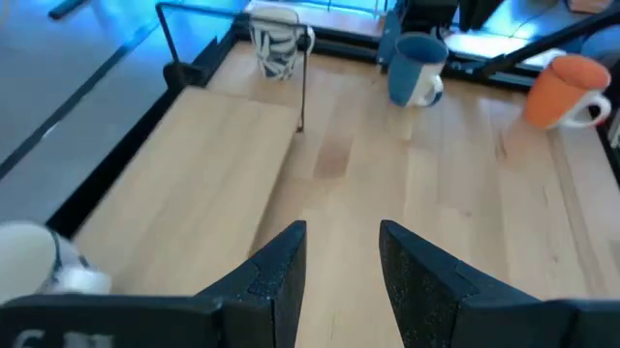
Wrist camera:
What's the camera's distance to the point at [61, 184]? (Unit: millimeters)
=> About 1398 millimeters.
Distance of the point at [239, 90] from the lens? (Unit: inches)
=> About 22.8 inches.
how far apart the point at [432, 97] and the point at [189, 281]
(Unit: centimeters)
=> About 47.8 centimeters.
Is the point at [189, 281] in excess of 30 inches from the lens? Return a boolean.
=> False
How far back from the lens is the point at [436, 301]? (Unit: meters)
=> About 0.066 meters.
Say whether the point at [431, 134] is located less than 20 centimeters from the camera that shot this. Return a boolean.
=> False
